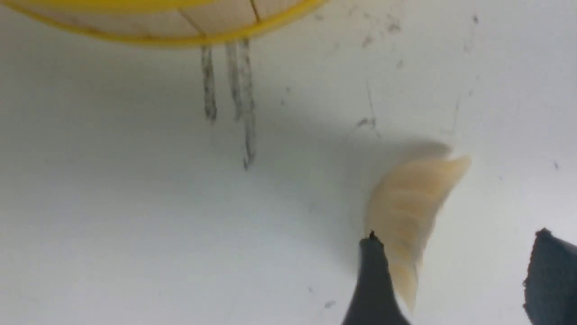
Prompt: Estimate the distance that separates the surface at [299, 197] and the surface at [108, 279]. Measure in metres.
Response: Approximately 0.083 m.

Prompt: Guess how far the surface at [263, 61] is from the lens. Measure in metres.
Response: About 0.154 m from the camera.

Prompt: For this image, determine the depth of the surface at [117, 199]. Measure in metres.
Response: Around 0.160 m.

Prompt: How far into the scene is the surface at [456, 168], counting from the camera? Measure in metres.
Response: Close to 0.157 m.

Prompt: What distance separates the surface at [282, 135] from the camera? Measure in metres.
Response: Estimated at 0.157 m.

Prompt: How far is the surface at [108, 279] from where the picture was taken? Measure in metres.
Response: Approximately 0.164 m.

